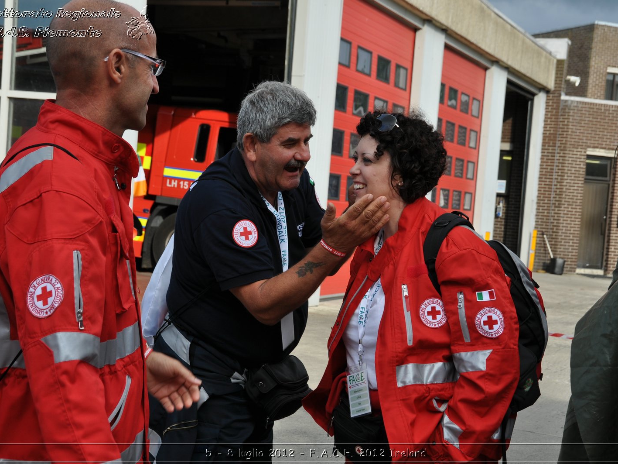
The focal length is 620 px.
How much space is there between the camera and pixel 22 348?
147 cm

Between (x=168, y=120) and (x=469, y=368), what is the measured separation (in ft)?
34.2

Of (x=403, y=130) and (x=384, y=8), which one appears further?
(x=384, y=8)

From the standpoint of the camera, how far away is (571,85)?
28.2m

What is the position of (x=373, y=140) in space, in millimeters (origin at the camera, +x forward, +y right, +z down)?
(2682, 281, -394)

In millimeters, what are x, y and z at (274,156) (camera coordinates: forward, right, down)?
(2506, -141, -306)

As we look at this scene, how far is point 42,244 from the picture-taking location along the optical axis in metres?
1.46

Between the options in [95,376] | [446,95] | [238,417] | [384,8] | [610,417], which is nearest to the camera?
[95,376]

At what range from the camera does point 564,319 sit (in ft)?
34.4

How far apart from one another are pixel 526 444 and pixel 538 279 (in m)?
13.9

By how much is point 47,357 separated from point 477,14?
13.1 metres

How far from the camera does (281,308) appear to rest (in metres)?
2.23

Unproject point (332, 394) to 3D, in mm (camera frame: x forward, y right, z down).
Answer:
(2573, 100, 673)

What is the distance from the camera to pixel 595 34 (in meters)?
26.7

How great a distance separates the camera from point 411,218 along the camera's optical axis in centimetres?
250

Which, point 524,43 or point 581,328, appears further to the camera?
point 524,43

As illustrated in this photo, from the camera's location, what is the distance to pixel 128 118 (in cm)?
184

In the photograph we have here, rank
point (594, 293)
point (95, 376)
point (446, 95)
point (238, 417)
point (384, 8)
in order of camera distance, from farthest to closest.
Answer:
point (594, 293)
point (446, 95)
point (384, 8)
point (238, 417)
point (95, 376)

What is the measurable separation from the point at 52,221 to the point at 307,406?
5.25 feet

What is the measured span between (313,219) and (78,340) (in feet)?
5.27

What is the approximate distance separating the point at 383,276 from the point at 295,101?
79 cm

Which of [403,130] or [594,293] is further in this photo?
[594,293]

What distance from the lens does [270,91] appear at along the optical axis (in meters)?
2.51
